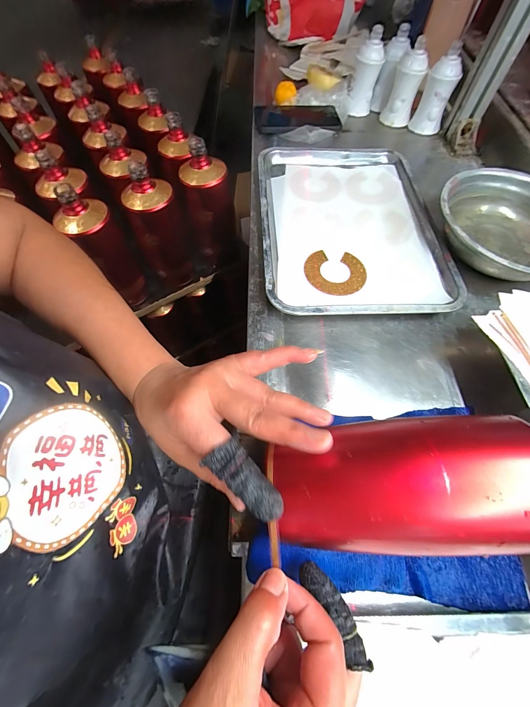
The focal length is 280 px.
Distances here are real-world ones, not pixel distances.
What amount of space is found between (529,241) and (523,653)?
534mm

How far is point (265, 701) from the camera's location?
13.5cm

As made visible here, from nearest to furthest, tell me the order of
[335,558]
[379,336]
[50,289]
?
1. [335,558]
2. [50,289]
3. [379,336]

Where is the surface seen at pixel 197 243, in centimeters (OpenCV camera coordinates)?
(-12.4, -20.3, 52.1)

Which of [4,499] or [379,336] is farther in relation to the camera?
[379,336]

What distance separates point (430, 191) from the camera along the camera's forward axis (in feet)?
1.807

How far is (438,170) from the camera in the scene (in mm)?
543

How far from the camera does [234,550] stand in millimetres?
214

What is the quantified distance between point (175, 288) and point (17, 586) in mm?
489

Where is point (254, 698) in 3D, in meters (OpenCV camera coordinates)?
(-0.005, 0.159, 0.130)

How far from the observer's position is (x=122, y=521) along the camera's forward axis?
0.216m

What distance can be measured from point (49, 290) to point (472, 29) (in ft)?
2.894

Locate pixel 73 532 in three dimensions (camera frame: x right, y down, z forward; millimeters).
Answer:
(-125, 116, 184)

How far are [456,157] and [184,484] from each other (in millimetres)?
716

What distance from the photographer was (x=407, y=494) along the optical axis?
17.5 centimetres

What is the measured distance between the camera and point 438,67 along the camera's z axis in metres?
0.505

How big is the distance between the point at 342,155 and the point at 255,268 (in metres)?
0.296

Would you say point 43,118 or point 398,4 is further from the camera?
point 398,4

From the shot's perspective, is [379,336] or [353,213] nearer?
[379,336]

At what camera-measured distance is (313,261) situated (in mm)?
394

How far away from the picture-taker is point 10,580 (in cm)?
14.5

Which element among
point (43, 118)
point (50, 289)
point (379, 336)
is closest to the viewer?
point (50, 289)

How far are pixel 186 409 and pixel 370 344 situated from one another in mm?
248
